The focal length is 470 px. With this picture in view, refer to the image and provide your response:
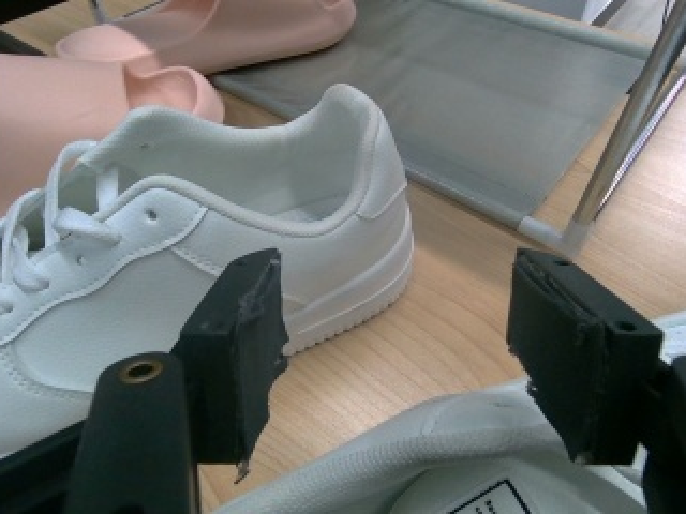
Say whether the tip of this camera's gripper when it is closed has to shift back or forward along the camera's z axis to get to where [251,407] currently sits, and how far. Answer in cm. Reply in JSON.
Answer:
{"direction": "back", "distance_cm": 3.5}

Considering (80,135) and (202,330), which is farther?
(80,135)

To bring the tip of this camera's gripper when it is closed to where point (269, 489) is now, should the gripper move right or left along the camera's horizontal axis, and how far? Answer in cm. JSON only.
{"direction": "left", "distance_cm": 3.1}

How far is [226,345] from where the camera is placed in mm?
69

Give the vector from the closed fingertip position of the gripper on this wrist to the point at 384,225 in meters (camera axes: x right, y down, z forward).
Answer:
(0.006, -0.020, 0.093)

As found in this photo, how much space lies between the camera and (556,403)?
0.085 m

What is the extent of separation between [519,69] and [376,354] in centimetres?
29.3

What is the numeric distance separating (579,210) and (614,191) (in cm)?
7.4

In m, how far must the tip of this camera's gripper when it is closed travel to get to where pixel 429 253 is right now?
0.162

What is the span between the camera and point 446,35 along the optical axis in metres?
0.433

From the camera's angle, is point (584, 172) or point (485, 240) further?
point (584, 172)

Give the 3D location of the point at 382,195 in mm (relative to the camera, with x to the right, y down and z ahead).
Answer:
(17, -26, 196)

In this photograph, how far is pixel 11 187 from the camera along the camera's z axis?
26.7cm

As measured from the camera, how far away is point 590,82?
0.371 meters

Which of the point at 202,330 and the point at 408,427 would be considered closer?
the point at 202,330

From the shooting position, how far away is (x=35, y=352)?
0.562 feet

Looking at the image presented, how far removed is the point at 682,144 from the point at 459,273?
207 mm

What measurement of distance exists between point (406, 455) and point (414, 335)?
5.16 inches

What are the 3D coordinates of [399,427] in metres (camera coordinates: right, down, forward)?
(0.014, 0.041, 0.113)

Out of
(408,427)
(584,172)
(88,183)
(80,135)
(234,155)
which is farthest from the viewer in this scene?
(584,172)

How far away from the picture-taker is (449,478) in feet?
0.464

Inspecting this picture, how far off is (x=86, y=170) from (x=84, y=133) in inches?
4.09

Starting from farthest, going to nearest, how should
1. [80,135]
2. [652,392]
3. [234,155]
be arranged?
[80,135] > [234,155] > [652,392]

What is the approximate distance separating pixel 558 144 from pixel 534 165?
31 millimetres

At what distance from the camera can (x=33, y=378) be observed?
0.565 feet

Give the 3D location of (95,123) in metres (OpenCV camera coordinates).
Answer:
(-0.145, -0.079, 0.277)

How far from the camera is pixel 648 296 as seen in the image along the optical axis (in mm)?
243
